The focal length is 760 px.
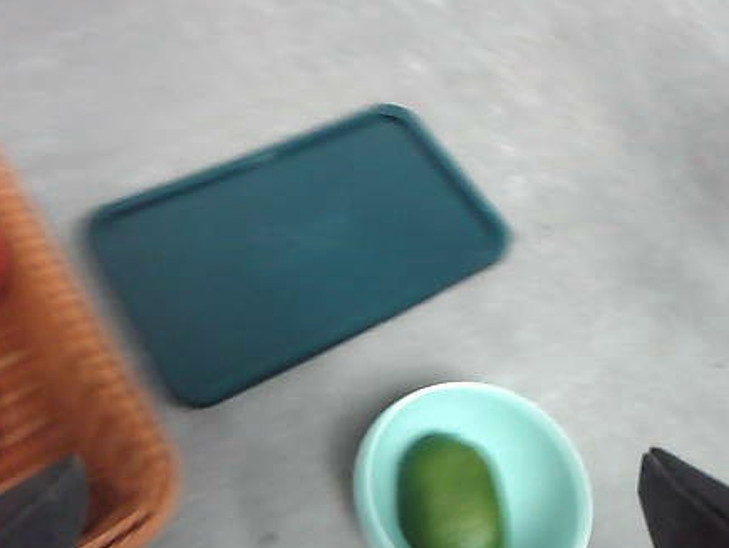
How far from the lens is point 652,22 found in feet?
2.339

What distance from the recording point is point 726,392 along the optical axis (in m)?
0.505

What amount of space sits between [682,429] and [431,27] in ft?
1.291

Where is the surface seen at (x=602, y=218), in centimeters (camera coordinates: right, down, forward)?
(17.9, -4.2, 57.5)

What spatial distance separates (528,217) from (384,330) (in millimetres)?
151

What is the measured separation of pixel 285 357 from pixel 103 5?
1.168 feet

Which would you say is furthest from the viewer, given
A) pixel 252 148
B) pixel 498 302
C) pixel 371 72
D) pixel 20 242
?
pixel 371 72

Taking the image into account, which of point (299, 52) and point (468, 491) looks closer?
point (468, 491)

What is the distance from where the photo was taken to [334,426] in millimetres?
459

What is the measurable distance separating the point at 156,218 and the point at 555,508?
1.035 feet

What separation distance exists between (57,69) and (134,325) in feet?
0.784

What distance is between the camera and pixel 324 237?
1.742 ft

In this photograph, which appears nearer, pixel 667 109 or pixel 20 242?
pixel 20 242

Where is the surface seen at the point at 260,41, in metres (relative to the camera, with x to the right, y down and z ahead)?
(-0.086, -0.193, 0.635)

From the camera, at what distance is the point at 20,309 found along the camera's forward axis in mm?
452

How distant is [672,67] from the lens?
0.681 metres

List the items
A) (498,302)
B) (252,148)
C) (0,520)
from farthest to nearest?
(252,148)
(498,302)
(0,520)

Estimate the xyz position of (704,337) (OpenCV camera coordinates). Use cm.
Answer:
(23.5, 4.4, 52.7)

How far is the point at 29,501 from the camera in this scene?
0.342 feet

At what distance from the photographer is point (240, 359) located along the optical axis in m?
0.470

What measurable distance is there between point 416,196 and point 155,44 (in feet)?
0.815

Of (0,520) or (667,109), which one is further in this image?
(667,109)

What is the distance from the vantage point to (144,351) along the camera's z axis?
0.467m
